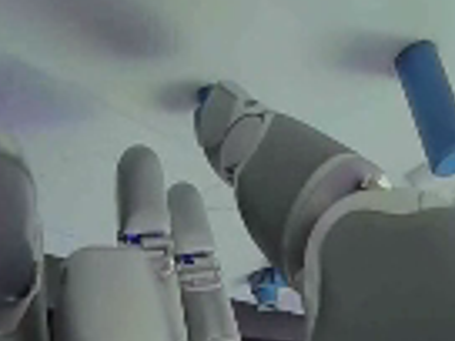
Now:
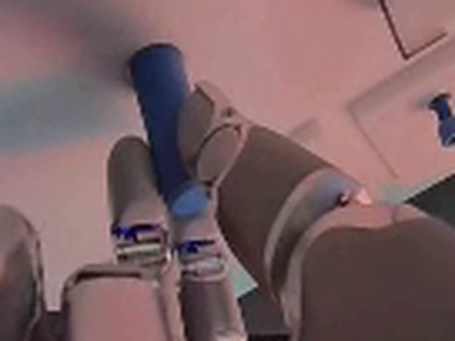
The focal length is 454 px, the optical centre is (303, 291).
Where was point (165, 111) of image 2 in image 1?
[434, 95]
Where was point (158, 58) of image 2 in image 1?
[419, 52]
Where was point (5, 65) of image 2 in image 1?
[289, 31]
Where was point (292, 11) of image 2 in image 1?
out of view
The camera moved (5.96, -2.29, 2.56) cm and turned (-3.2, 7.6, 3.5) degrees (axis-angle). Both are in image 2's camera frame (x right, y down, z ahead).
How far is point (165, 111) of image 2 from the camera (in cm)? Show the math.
Same point in image 1: (434, 95)
Lens distortion: too large to triangulate
Depth ~ 11.9 cm
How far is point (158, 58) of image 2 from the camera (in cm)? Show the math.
Same point in image 1: (419, 52)
Lens distortion: too large to triangulate
Depth ~ 12.2 cm
